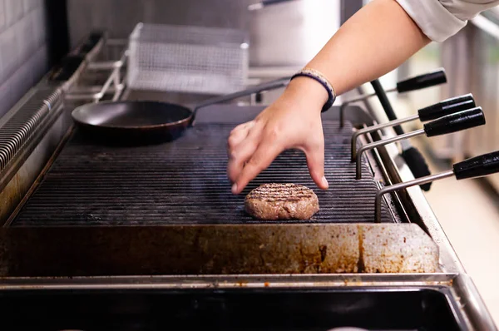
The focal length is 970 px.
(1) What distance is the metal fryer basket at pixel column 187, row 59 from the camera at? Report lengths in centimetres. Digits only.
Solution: 231.7
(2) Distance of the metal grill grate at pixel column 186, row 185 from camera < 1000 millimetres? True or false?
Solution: false
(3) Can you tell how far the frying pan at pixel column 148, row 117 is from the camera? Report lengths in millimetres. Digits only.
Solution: 1873
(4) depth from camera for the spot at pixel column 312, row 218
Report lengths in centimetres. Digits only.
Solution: 140.4
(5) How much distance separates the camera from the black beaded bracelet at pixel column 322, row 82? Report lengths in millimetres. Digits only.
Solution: 1360
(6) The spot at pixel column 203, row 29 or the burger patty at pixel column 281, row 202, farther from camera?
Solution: spot at pixel column 203, row 29
